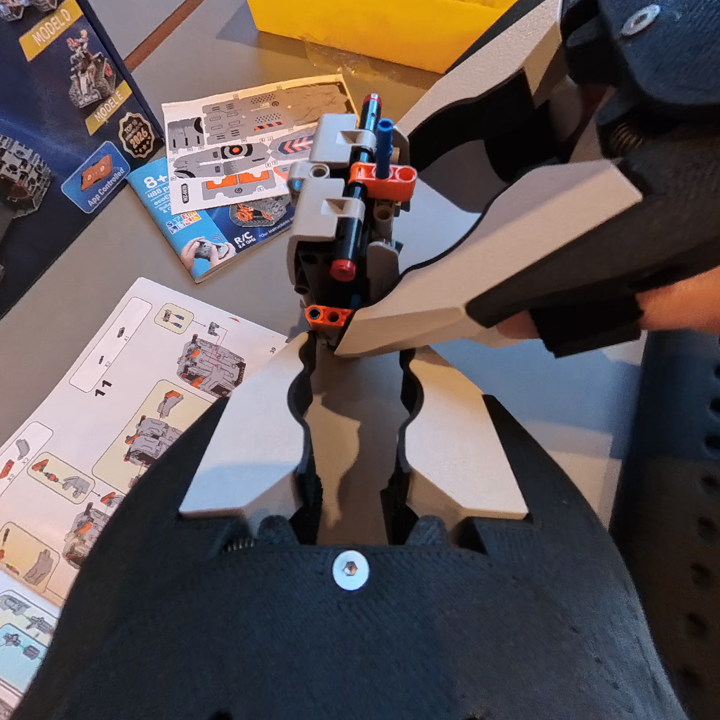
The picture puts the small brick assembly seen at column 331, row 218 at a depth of 9.7 centimetres.
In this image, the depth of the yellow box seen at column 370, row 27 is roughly 27.1 centimetres.
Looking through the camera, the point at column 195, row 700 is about 3.8 centimetres away.
